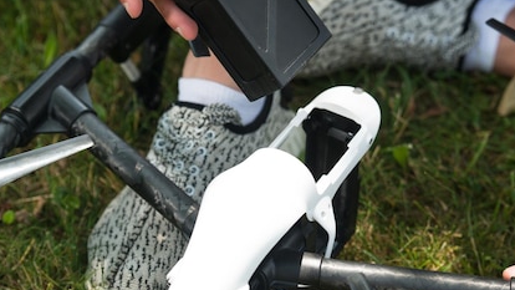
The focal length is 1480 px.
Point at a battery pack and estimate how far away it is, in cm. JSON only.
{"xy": [235, 4], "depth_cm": 111.1}
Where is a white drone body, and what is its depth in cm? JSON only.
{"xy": [239, 252], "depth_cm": 102.3}
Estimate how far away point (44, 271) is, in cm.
126.0
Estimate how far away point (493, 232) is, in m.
1.327
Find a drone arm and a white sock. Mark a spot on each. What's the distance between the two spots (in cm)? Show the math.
Drone arm: at (404, 283), depth: about 105.5 cm
White sock: at (218, 96), depth: about 127.2 cm
Offset in the image plane: about 20.5 cm
Depth offset = 127.2 - 105.5 = 21.7 cm
Total distance = sqrt(offset in the image plane^2 + depth offset^2) = sqrt(20.5^2 + 21.7^2) = 29.9 cm
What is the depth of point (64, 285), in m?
1.253
